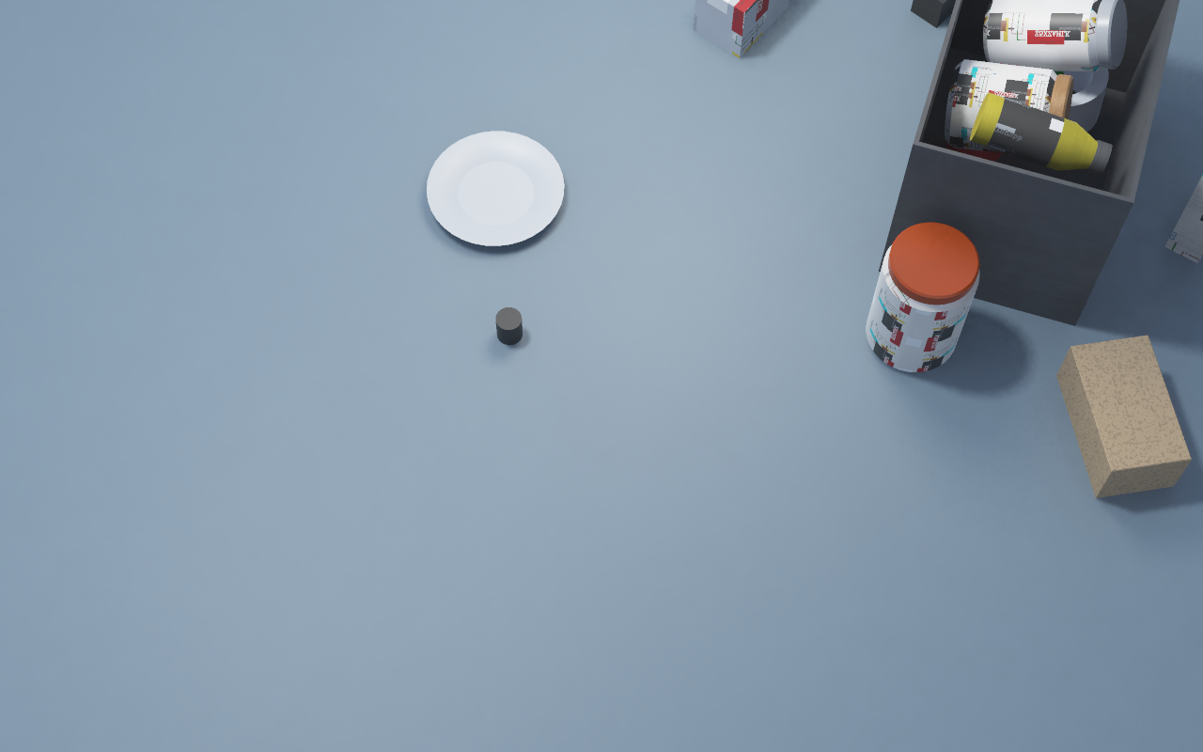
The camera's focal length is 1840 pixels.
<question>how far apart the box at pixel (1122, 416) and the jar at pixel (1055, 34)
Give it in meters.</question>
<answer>around 0.37m</answer>
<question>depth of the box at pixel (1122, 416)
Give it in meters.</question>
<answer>around 1.70m</answer>
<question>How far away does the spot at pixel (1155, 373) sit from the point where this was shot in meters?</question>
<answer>around 1.72m</answer>
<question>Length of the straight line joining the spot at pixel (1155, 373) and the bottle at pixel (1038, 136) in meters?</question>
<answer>around 0.25m</answer>
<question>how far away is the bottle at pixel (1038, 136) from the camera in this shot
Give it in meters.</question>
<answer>around 1.68m</answer>
